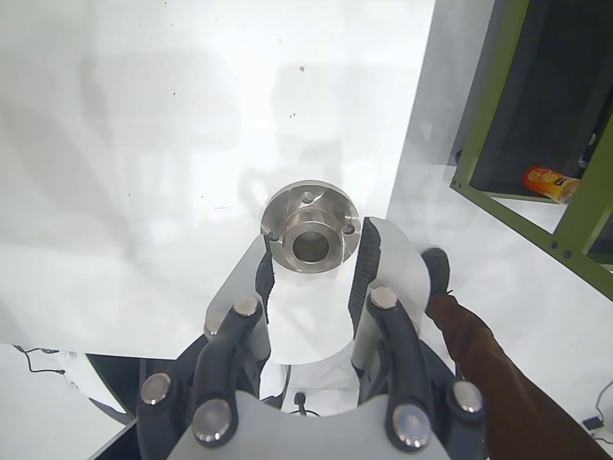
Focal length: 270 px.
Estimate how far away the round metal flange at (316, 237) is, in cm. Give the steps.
Actual size ≈ 4.9 cm
Edge pixels: (291, 184), (331, 269)
Apparent size = √((331 − 291)² + (269 − 184)²) = 94 px
Distance from the camera = focal length × actual size ÷ apparent size = 270 × 4.9 ÷ 94 = 14.1 cm
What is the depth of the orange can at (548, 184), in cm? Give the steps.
Actual size ≈ 6.4 cm
Edge pixels: (545, 196), (554, 170)
Apparent size = √((554 − 545)² + (196 − 170)²) = 28 px
Distance from the camera = focal length × actual size ÷ apparent size = 270 × 6.4 ÷ 28 = 61.7 cm
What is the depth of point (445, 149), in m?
0.719
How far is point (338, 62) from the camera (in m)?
0.113
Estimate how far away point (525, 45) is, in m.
0.500
